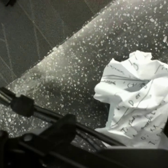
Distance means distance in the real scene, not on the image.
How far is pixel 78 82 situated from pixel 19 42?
961mm

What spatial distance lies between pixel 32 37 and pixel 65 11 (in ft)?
0.811

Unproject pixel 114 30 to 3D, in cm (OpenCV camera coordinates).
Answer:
(2.9, -5.1, 16.5)

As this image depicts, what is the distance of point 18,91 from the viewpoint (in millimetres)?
189

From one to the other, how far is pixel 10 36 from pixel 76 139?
0.993m

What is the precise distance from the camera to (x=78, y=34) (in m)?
0.169

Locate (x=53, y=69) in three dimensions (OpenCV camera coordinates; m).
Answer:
(-0.032, -0.016, 0.179)

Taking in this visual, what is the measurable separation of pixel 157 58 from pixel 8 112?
17.1 cm

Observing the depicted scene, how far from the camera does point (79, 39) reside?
6.68 inches

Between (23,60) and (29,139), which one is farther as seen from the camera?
(23,60)

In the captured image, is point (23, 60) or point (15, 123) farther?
point (23, 60)

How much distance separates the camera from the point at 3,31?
1017 mm

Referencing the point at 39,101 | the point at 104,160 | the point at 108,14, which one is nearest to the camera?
the point at 104,160

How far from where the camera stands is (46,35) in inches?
39.33

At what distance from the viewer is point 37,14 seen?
972mm

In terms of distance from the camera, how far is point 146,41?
165 mm

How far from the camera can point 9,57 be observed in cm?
105.6
